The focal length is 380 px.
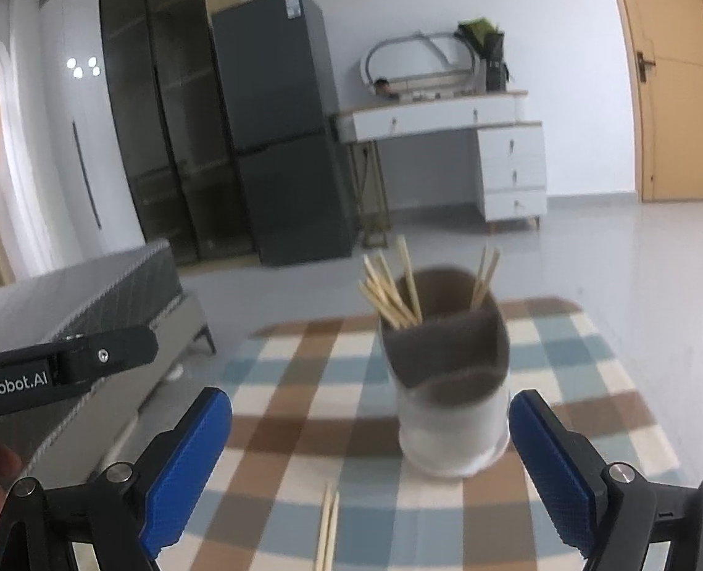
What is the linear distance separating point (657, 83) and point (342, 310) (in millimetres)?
2495

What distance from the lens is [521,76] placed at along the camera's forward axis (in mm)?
1843

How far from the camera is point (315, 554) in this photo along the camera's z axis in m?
0.280

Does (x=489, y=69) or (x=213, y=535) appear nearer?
(x=213, y=535)

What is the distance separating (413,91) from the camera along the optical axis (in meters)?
1.947

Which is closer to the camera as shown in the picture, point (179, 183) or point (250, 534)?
point (250, 534)

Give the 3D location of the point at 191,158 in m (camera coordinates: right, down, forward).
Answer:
(-0.898, -0.699, 1.903)

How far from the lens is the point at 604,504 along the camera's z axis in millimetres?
59

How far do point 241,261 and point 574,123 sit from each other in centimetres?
219.5

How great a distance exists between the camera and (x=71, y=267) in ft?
4.044

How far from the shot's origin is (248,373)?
22.23 inches

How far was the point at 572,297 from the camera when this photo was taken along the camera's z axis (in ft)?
3.938

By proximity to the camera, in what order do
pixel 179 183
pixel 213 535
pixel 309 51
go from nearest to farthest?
pixel 213 535 < pixel 309 51 < pixel 179 183

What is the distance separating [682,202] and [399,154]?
209.0 cm

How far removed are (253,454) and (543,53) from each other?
2425 mm

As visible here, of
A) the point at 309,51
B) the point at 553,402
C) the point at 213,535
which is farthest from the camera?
the point at 309,51

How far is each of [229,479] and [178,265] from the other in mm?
2094

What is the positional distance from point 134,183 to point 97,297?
1517 mm

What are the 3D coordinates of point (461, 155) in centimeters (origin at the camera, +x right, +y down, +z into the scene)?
(65.3, -78.4, 212.6)

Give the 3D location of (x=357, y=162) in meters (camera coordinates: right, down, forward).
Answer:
(0.032, -0.731, 2.190)

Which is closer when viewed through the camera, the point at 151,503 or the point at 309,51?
the point at 151,503

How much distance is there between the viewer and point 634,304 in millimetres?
1069

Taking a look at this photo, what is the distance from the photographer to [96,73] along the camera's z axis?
1.720 meters
